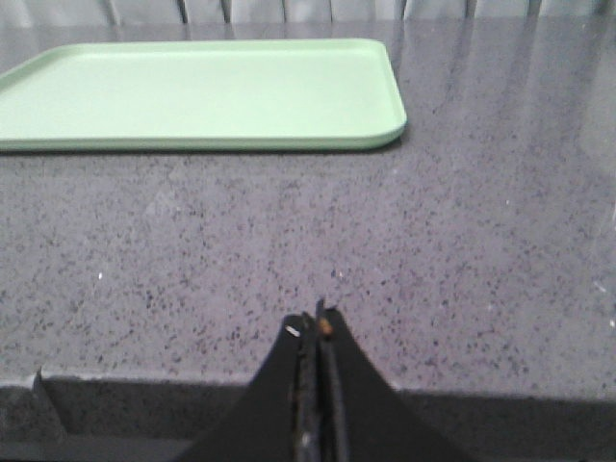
Which is closer: the surface at (493, 303), the surface at (582, 132)? surface at (493, 303)
Can you tell if the surface at (67, 216) is more than 200 millimeters away from the camera? Yes
depth from camera for the surface at (234, 360)
Report lengths in millimeters. Just the number. 183
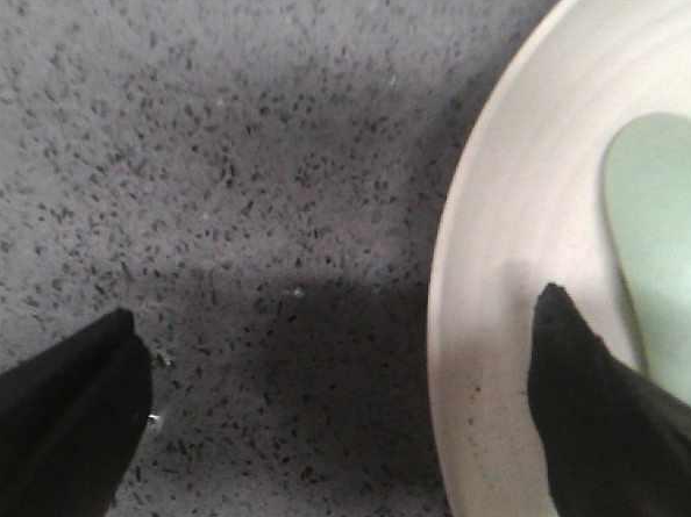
Can you tell if the surface at (164, 347) is more than 84 millimeters away from the camera? Yes
depth from camera for the surface at (237, 360)
Report lengths in millimeters. Just the number. 149
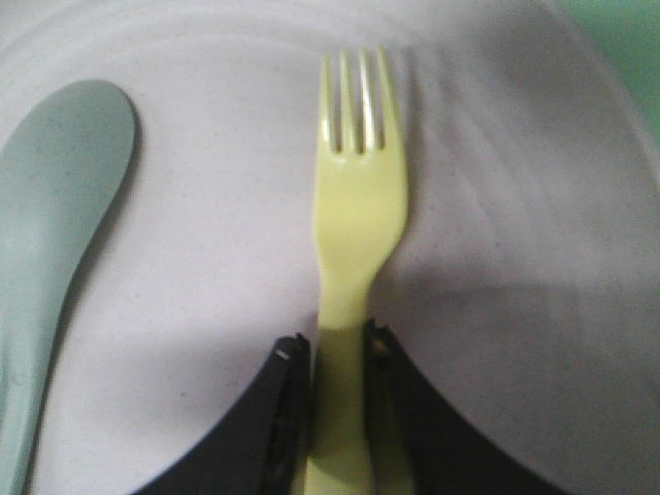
Can you tell if the surface at (413, 109) is more than 91 millimeters away from the camera? Yes
depth from camera for the surface at (583, 368)
Report lengths in millimeters. Just the number. 117
